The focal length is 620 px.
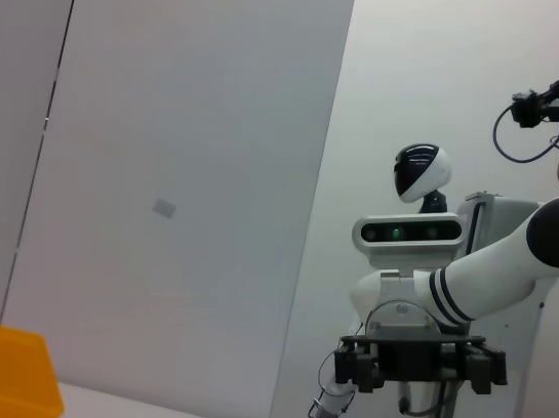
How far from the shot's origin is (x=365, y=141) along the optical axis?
8.638ft

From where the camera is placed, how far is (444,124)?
260.2 cm

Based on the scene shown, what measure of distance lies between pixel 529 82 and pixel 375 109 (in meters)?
0.622

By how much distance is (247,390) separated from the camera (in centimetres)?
84.4

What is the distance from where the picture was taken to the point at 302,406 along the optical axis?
258.7 centimetres

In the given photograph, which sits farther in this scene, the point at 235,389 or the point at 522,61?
the point at 522,61

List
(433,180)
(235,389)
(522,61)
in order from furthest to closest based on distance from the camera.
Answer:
1. (522,61)
2. (433,180)
3. (235,389)

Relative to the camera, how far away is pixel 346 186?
263.1 centimetres

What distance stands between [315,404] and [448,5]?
1678mm

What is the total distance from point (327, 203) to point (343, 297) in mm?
399

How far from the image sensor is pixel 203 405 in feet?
2.778

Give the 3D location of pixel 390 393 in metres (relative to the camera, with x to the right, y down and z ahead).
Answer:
(0.452, 0.758, 2.580)

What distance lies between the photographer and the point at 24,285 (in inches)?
34.97

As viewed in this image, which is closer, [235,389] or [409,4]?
[235,389]

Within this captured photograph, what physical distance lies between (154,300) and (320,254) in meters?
1.790

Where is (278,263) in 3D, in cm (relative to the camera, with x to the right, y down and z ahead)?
(-0.1, 7.6, 85.7)

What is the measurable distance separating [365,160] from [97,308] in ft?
6.204

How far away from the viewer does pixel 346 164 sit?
2637 mm

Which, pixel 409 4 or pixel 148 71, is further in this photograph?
pixel 409 4

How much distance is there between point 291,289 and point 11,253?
15.81 inches

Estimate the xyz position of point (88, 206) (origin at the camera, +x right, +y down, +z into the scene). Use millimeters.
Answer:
(-272, -4, 890)

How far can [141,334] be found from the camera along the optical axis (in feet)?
2.839

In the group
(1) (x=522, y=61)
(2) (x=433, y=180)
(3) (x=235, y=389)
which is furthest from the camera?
(1) (x=522, y=61)
